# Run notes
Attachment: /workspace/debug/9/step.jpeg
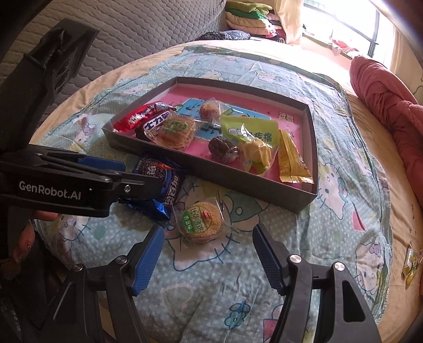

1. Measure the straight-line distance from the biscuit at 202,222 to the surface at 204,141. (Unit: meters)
Around 0.120 meters.
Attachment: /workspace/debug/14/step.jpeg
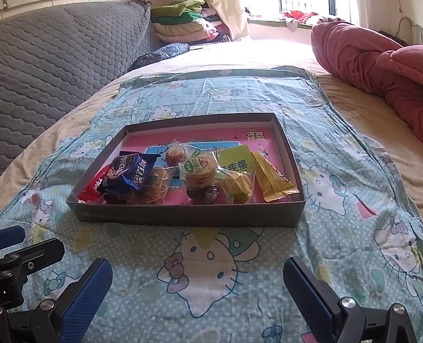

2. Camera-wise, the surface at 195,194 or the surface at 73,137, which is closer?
The surface at 195,194.
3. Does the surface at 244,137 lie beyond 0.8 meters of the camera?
Nope.
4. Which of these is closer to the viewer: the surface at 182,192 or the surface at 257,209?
The surface at 257,209.
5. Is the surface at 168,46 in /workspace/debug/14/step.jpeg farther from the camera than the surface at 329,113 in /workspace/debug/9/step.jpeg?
Yep.
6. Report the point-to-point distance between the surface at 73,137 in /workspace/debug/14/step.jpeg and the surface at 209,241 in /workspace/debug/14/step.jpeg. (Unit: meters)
Around 0.482 meters.
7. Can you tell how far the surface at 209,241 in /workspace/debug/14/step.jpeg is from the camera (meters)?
Around 0.206 meters.
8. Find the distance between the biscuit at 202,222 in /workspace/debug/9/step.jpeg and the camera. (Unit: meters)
Around 0.138 meters.
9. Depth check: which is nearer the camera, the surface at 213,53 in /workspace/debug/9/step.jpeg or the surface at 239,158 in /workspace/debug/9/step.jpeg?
The surface at 239,158 in /workspace/debug/9/step.jpeg.
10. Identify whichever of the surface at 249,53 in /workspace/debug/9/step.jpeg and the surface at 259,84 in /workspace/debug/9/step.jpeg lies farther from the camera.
The surface at 249,53 in /workspace/debug/9/step.jpeg.
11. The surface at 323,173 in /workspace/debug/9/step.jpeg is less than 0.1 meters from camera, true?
Nope.
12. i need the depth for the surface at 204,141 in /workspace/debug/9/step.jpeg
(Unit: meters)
Around 0.216 meters.
